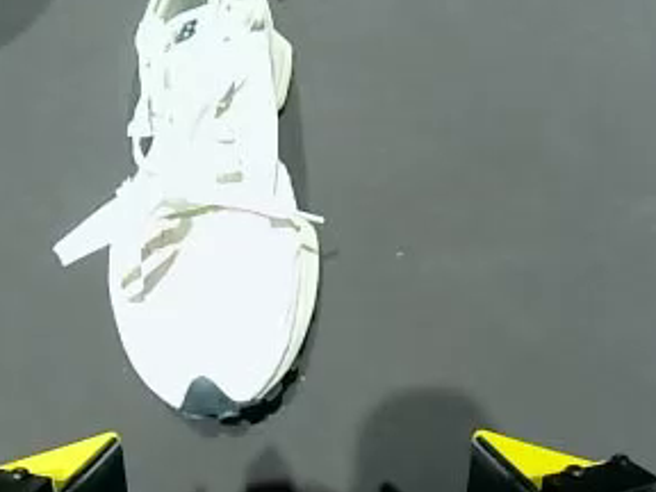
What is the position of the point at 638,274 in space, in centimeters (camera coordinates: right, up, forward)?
(19.7, -1.5, 25.9)

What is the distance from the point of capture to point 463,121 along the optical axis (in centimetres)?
31.8

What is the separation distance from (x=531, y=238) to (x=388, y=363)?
0.385ft

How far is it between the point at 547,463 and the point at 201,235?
6.88 inches

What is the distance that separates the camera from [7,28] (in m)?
0.42

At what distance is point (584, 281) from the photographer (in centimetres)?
25.9

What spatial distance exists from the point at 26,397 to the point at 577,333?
1.050ft

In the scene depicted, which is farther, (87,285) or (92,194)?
(92,194)

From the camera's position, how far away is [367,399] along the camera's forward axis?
23.3 centimetres

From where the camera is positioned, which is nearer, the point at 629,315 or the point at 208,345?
the point at 208,345

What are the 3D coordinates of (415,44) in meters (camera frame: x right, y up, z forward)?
(0.071, 0.161, 0.359)

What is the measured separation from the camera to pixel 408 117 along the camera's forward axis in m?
0.32

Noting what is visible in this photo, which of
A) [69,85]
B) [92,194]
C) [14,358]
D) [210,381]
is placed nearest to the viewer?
[210,381]

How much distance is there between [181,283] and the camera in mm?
214

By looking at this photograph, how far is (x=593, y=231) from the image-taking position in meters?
0.28

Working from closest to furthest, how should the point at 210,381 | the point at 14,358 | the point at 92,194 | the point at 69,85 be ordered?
the point at 210,381
the point at 14,358
the point at 92,194
the point at 69,85

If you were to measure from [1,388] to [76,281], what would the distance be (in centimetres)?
8.4

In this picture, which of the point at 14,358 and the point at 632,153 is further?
the point at 632,153

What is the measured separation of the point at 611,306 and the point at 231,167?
0.23m

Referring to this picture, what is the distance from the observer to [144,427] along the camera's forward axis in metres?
0.23

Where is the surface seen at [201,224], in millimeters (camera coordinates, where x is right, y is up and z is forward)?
(-59, 10, 219)

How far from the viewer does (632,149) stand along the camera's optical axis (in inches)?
12.09

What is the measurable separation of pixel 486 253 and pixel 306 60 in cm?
20.0
